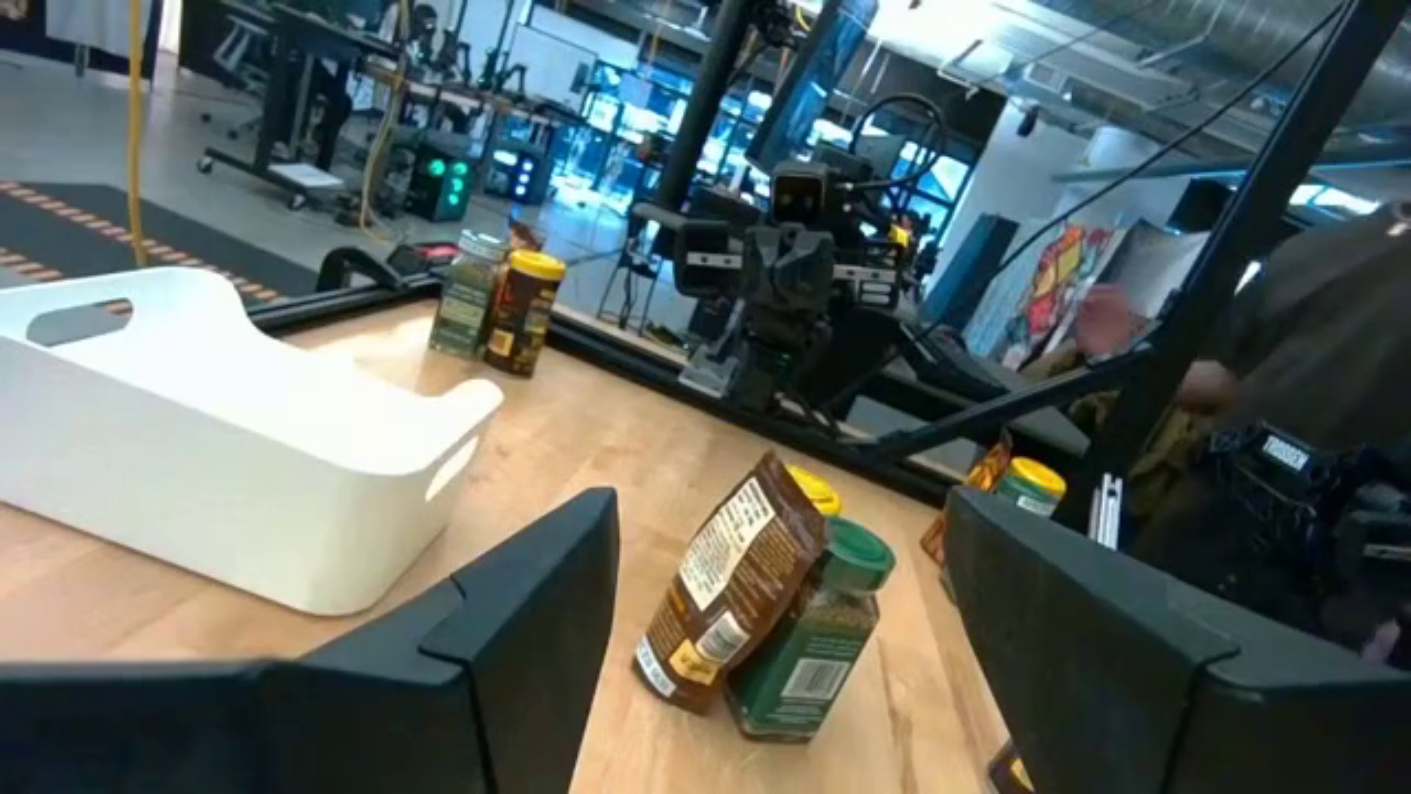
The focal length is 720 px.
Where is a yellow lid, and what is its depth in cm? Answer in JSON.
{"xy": [821, 492], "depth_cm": 35.8}
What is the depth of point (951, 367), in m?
1.10
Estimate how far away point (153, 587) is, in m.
0.28
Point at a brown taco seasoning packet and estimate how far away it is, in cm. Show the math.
Pixel: (757, 543)
Edge pixels: (654, 692), (799, 489)
Apparent size = √((799 - 654)² + (692 - 489)²) = 249 px
True size ≈ 12.1 cm
Distance from the camera = focal length × true size / apparent size = 720 × 12.1 / 249 = 35.0 cm
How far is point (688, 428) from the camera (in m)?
0.67
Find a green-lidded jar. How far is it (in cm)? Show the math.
Pixel: (785, 682)
Edge pixels: (751, 738), (878, 540)
Apparent size = √((878 - 751)² + (738 - 540)²) = 235 px
True size ≈ 11.3 cm
Distance from the camera = focal length × true size / apparent size = 720 × 11.3 / 235 = 34.6 cm
